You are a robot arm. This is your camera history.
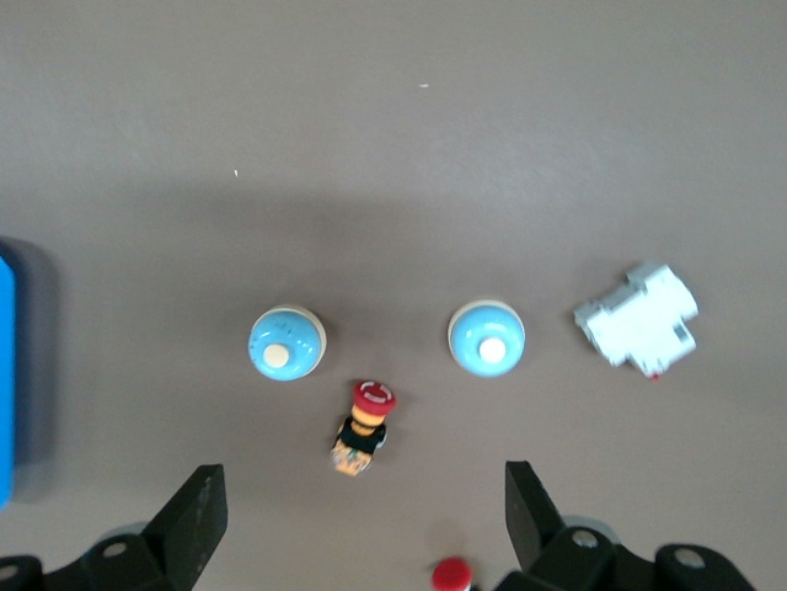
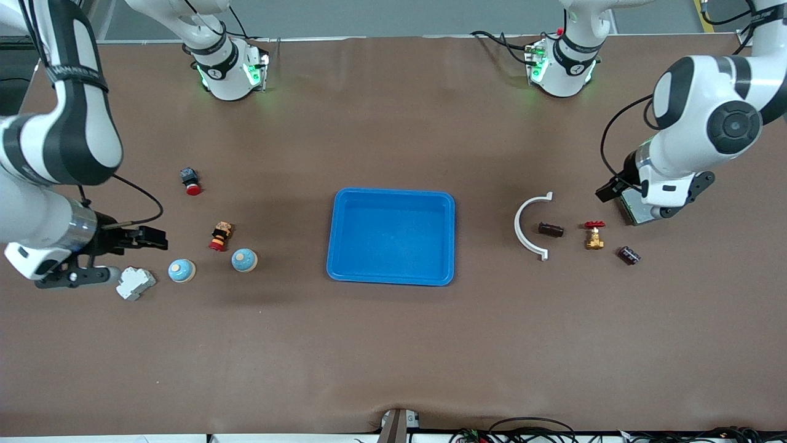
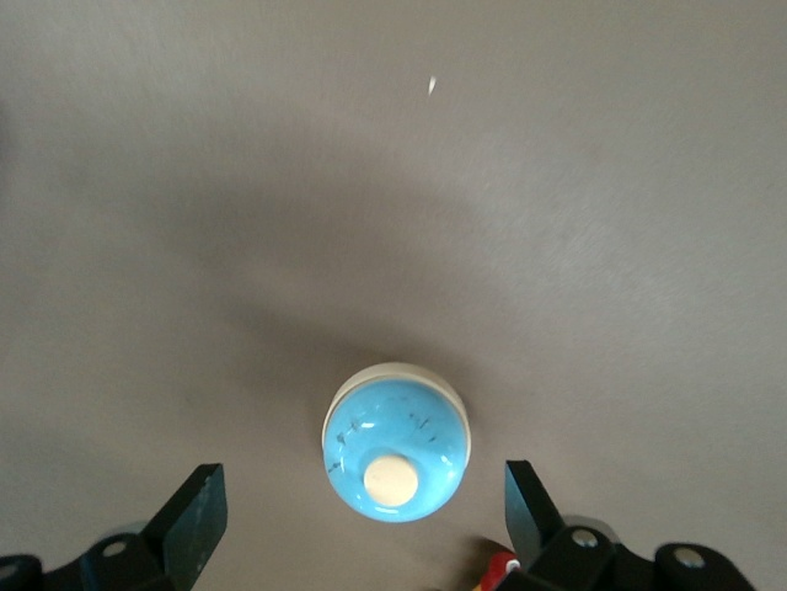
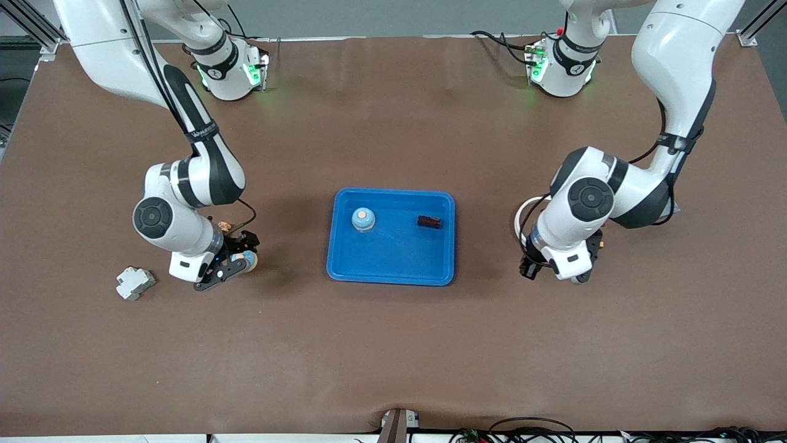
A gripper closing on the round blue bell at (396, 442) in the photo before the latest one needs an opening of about 58 millimeters.
